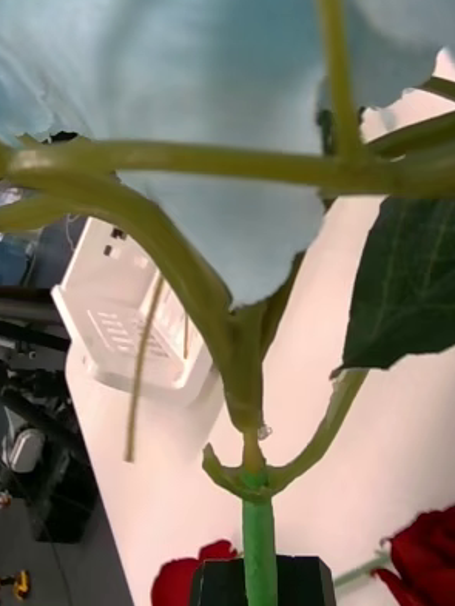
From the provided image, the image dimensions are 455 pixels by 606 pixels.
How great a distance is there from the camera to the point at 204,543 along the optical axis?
569 millimetres

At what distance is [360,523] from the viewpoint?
0.422m

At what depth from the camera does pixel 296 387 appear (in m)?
0.519

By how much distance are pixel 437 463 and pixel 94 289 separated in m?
0.524

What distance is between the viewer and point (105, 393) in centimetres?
86.7

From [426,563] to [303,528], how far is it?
0.588 ft

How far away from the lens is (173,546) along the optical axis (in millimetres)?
612

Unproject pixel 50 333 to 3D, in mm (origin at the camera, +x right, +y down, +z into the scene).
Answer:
(-412, 70, 1431)

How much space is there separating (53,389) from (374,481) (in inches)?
40.42

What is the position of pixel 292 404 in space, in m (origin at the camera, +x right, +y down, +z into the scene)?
(0.055, 0.086, 0.518)

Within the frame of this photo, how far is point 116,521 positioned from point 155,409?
14.0 centimetres

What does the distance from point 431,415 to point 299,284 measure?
19.4cm

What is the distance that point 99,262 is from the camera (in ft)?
2.574

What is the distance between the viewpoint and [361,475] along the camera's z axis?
1.419 feet

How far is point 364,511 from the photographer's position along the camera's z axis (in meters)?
0.421

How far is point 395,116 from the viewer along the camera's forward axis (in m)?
0.501

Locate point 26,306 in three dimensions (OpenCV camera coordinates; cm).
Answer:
(-43.2, 0.5, 132.6)
